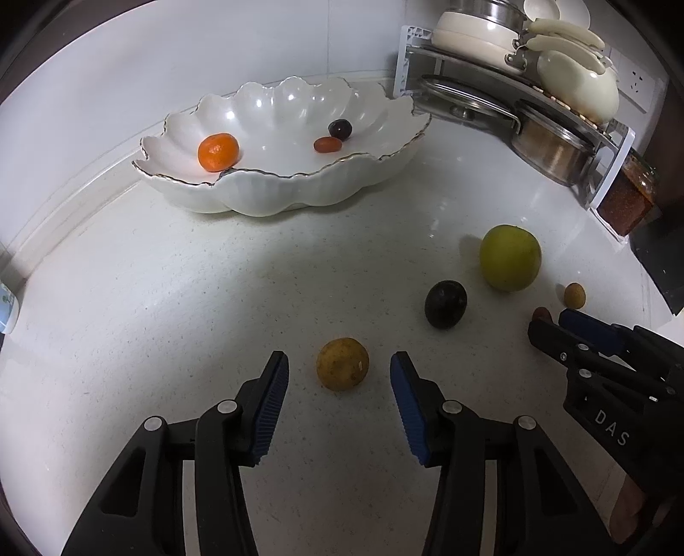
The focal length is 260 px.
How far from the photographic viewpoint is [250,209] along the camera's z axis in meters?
0.165

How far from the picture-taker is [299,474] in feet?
0.359

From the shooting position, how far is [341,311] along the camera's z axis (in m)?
0.163

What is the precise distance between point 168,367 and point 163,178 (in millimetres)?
120

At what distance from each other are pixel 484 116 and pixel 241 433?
0.685m

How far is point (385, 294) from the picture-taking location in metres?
0.170

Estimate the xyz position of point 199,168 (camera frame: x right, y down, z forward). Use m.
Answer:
(-0.150, -0.130, 0.231)

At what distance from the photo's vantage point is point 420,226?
0.680 feet

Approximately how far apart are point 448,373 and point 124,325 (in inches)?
9.03

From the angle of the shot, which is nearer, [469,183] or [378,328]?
[378,328]

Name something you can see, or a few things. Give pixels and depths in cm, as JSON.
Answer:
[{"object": "round yellow-brown fruit", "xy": [342, 364], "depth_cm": 12.3}, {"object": "small dark purple round fruit", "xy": [340, 128], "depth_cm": 25.7}, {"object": "round orange mandarin", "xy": [218, 151], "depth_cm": 21.7}, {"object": "speckled white countertop", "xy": [170, 321], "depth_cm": 15.4}]

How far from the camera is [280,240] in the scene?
194 mm

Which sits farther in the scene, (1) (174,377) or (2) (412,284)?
(2) (412,284)

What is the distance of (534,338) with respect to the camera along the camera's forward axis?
0.133 meters

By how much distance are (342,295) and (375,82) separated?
1.485ft

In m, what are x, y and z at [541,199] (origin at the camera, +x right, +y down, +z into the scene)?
(0.265, -0.119, 0.255)

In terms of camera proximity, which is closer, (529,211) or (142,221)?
(142,221)

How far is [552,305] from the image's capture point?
0.168 metres
